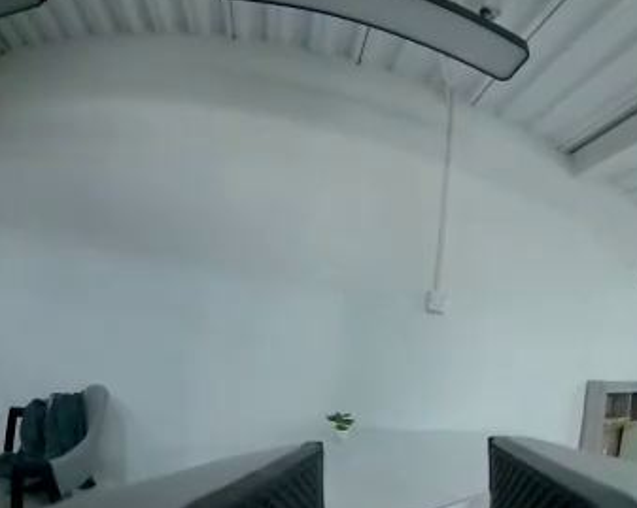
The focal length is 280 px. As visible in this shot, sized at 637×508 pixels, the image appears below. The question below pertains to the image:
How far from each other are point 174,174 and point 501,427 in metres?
1.872

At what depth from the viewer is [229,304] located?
3.618ft

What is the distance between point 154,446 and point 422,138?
71.66 inches

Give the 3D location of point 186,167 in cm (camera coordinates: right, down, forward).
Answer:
(-57.8, -37.7, 124.5)

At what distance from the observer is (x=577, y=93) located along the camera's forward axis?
3.437 feet

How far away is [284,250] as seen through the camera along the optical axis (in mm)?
1168

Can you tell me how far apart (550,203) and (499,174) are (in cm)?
40.2

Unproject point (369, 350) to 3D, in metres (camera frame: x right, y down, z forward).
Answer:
(0.192, 0.383, 1.074)

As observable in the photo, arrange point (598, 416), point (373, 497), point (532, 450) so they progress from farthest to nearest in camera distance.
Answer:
point (598, 416), point (373, 497), point (532, 450)

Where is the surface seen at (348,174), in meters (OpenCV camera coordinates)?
(0.126, -0.357, 1.273)

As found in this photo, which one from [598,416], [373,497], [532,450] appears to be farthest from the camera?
[598,416]

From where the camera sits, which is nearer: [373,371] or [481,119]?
[373,371]

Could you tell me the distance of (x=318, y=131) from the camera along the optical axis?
1.326m

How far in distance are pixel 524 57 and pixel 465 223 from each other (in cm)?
76.7

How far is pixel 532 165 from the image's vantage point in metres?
1.397

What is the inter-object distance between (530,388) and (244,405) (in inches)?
52.15

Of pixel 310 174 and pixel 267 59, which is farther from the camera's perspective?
pixel 267 59

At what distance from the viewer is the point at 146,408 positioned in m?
0.986

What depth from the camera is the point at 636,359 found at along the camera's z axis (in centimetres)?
110.0

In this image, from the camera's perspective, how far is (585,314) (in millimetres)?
1163

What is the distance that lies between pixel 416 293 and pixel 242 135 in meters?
1.047

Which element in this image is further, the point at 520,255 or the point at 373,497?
the point at 520,255

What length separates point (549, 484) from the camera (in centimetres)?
4.7
